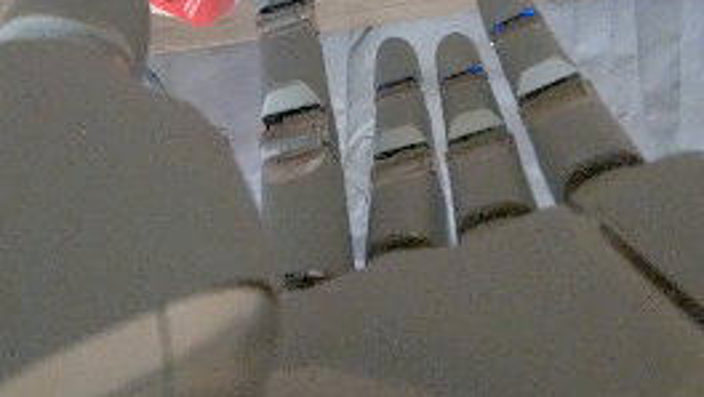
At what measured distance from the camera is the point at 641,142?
0.440 m

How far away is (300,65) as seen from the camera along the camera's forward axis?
136mm

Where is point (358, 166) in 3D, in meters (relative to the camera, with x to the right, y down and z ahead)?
(0.004, -0.029, 0.537)

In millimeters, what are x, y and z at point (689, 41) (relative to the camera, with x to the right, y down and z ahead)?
(234, -104, 425)

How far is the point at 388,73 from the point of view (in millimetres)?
166

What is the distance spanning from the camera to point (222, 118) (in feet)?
1.951

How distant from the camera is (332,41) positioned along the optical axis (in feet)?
1.817

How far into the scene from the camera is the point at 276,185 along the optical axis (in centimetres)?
12.4

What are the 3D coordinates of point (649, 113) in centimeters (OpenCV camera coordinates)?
(20.9, -5.9, 43.6)

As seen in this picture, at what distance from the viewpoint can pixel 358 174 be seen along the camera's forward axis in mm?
537

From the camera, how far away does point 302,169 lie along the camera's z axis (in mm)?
125

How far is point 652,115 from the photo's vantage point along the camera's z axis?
0.436 m
